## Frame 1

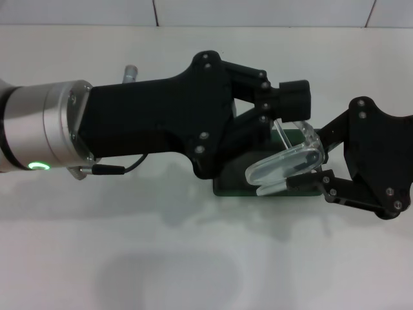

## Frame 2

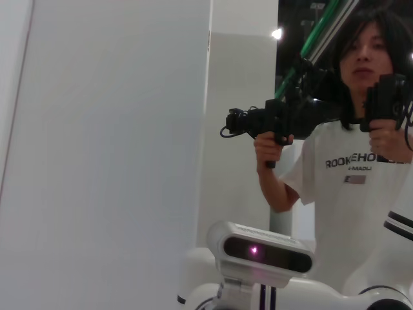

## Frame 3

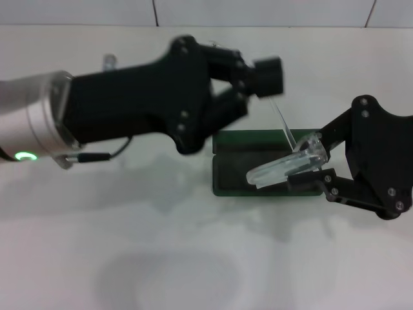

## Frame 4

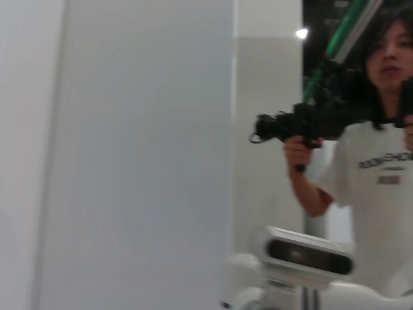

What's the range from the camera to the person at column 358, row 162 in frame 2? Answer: 102.9 centimeters.
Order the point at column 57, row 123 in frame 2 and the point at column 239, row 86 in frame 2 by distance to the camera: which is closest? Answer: The point at column 57, row 123 in frame 2.
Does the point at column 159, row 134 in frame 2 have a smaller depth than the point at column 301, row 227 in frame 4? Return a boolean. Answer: True
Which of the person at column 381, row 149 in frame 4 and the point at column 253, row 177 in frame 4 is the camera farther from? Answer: The point at column 253, row 177 in frame 4.
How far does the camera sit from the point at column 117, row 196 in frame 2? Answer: 77.1 centimeters.
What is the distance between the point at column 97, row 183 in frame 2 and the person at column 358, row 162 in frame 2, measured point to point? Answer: 66.3 centimeters.
